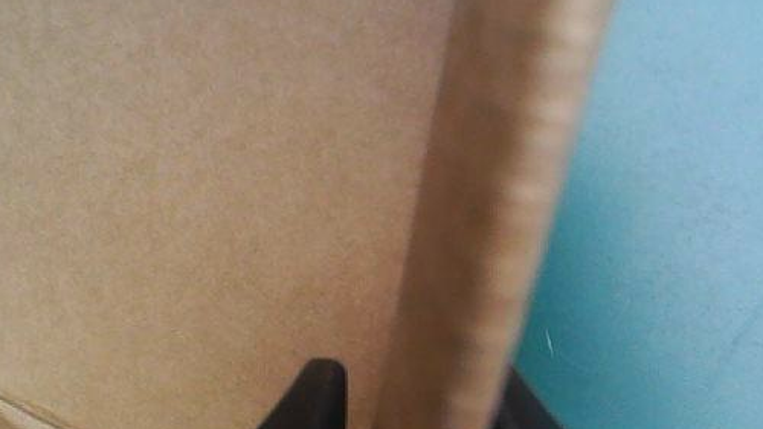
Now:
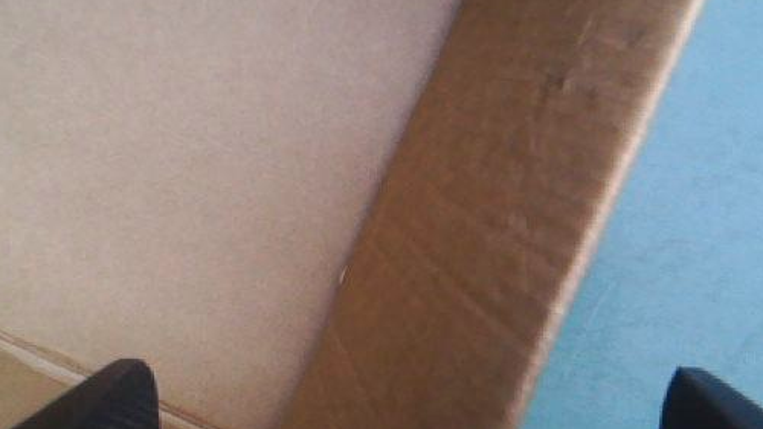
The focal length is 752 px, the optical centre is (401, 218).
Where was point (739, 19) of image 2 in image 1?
[689, 122]
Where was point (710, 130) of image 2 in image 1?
[679, 196]
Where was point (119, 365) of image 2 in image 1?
on the gripper
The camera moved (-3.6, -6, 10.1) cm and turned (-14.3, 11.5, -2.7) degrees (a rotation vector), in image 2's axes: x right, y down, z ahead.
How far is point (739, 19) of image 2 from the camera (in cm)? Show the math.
In image 1: (689, 122)
Lens distortion: small
Without the rotation = (689, 122) rotated by (14.3, -11.5, 2.7) degrees = (546, -58)
Shift in x = 546 - 739 = -193 px
Pixels from centre = 546 - 401 = 145 px
Depth = (focal length * move right - pixels from centre * move ahead) / shift = (752 * (-3.6) - 145 * 10.1) / (-193) = (-2707.2 - 1464.5) / (-193) = -4171.7 / (-193) = 21.6 cm
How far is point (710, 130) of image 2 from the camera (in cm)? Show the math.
In image 1: (679, 196)
Lens distortion: small
Without the rotation = (679, 196) rotated by (14.3, -11.5, 2.7) degrees = (529, 18)
Shift in x = 529 - 710 = -181 px
Pixels from centre = 529 - 401 = 128 px
Depth = (focal length * move right - pixels from centre * move ahead) / shift = (752 * (-3.6) - 128 * 10.1) / (-181) = (-2707.2 - 1292.8) / (-181) = -4000 / (-181) = 22.1 cm
